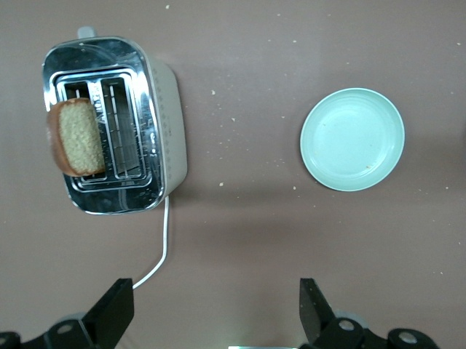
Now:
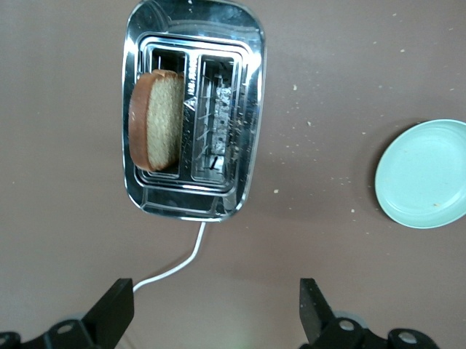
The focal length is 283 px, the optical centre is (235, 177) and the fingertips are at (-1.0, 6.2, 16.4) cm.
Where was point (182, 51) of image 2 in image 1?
[85, 81]
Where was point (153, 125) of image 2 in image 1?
[70, 139]
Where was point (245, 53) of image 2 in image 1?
[131, 72]
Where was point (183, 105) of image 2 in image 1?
[96, 121]
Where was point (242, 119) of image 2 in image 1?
[142, 122]
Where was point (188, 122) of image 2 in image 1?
[103, 133]
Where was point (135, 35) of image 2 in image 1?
[48, 78]
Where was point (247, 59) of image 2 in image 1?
[135, 76]
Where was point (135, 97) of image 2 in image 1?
[48, 120]
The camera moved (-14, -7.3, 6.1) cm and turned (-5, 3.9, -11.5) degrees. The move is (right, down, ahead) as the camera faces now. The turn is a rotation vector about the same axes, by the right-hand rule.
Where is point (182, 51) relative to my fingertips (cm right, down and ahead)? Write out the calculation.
Same point in image 1: (85, 81)
Lens distortion: small
With the camera's turn undone = (85, 81) rotated by (5, -3.9, 11.5) degrees = (80, 16)
Shift in x = 80 − 182 = -102 px
Pixels from centre = 80 − 235 = -155 px
Depth = (focal length × move right − pixels from centre × move ahead) / shift = (283 × (-14) − (-155) × 6.1) / (-102) = (-3962 − (-945.5)) / (-102) = -3016.5 / (-102) = 29.6 cm
Right of the camera ≈ -5.6 cm
Down from the camera ≈ -13.3 cm
Offset = (right, down, depth) − fingertips = (-5.6, -13.3, 29.6) − (-1.0, 6.2, 16.4) = (-4.6, -19.5, 13.2) cm
Between the fingers? no
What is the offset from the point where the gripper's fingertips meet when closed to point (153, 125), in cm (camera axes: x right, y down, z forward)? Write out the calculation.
Same point in image 1: (70, 139)
Lens distortion: small
With the camera's turn undone = (70, 139) rotated by (5, -3.9, 11.5) degrees = (54, 75)
Shift in x = 54 − 153 = -99 px
Pixels from centre = 54 − 235 = -181 px
Depth = (focal length × move right − pixels from centre × move ahead) / shift = (283 × (-14) − (-181) × 6.1) / (-99) = (-3962 − (-1104.1)) / (-99) = -2857.9 / (-99) = 28.9 cm
Right of the camera = (x − centre x) × depth / focal length = (153 − 235) × 28.9 / 283 = -8.4 cm
Down from the camera = (y − centre y) × depth / focal length = (125 − 177) × 28.9 / 283 = -5.3 cm
Offset = (right, down, depth) − fingertips = (-8.4, -5.3, 28.9) − (-1.0, 6.2, 16.4) = (-7.4, -11.5, 12.5) cm
Between the fingers? no
